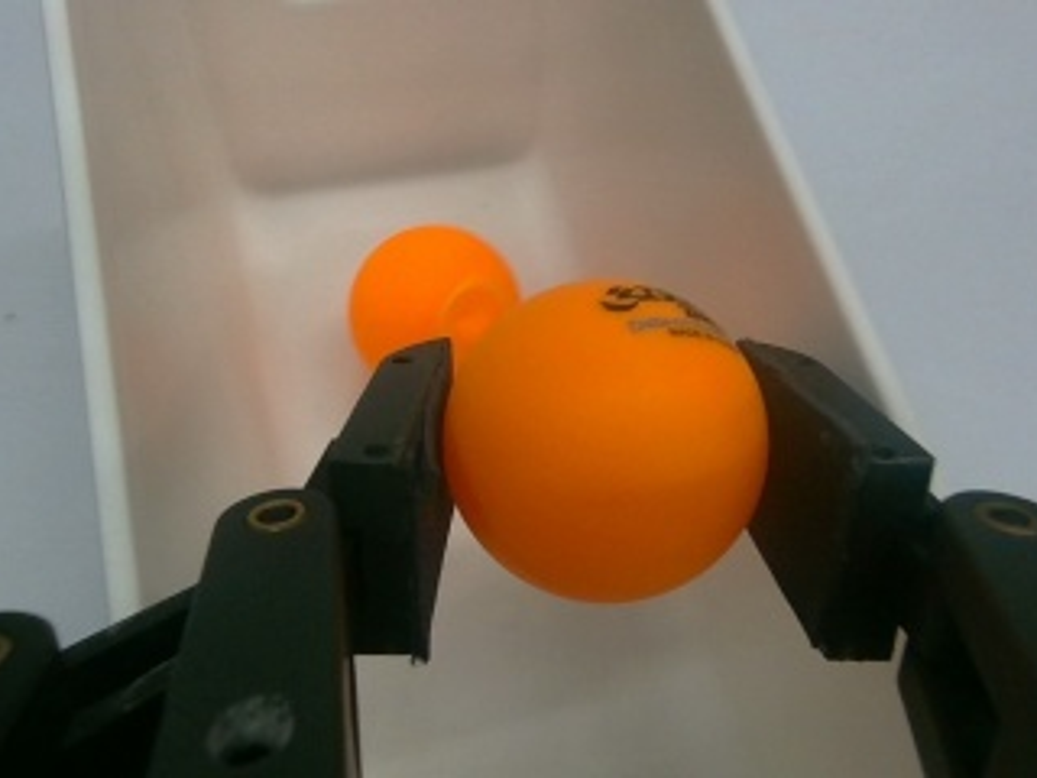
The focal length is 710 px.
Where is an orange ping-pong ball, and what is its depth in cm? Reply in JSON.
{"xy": [604, 439], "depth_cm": 7.8}
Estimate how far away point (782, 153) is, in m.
0.101
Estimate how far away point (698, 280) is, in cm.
13.2
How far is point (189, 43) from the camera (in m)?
0.150
